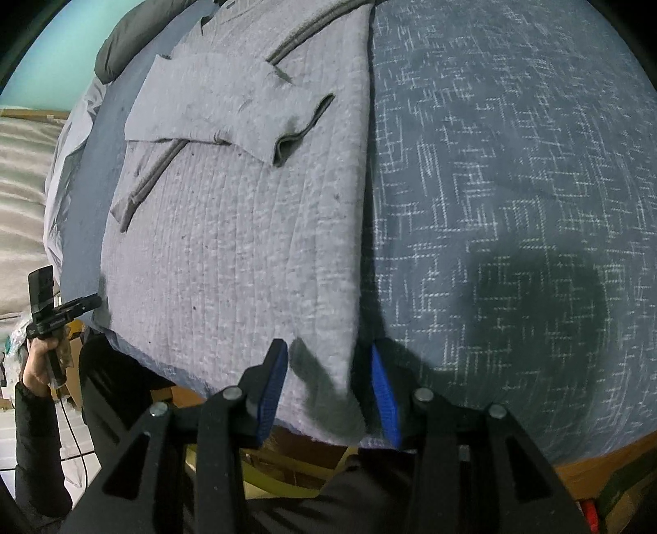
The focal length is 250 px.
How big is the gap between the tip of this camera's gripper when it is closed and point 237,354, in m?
0.08

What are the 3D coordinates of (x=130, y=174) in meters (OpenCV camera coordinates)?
(-0.328, -0.176, 0.296)

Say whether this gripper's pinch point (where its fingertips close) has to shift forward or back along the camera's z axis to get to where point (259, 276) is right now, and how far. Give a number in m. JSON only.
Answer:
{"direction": "forward", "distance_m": 0.030}

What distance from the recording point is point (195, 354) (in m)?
0.19

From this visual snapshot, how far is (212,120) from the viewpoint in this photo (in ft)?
0.65

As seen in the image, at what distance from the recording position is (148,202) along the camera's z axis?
0.25 m

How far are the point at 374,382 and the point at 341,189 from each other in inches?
3.87

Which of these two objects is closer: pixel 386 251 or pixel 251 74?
pixel 386 251

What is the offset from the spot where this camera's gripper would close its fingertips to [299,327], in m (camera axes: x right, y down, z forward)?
(-0.017, -0.011, 0.008)

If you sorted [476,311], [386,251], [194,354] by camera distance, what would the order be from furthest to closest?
[194,354], [386,251], [476,311]

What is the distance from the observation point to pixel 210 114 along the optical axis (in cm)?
20.0

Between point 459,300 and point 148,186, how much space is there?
0.35 metres

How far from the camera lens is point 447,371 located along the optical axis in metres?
0.11

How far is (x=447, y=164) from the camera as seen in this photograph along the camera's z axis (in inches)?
4.41

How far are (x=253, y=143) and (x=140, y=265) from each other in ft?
0.69

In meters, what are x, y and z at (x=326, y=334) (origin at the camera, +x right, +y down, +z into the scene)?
(-0.001, 0.027, 0.124)

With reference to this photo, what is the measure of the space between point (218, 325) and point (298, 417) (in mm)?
92

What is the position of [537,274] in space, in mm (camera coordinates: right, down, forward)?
(100, -3, 89)

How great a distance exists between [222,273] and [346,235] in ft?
0.34

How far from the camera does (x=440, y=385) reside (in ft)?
0.35

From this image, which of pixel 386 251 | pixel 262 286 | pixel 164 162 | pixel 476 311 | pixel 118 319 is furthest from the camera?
pixel 118 319

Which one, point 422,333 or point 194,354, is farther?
point 194,354

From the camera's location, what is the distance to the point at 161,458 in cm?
4.6

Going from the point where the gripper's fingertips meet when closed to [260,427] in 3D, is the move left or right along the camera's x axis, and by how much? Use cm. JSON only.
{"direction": "left", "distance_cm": 2.3}

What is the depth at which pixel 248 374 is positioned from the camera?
0.302 feet

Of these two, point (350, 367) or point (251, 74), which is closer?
point (350, 367)

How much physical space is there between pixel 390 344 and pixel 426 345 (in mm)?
18
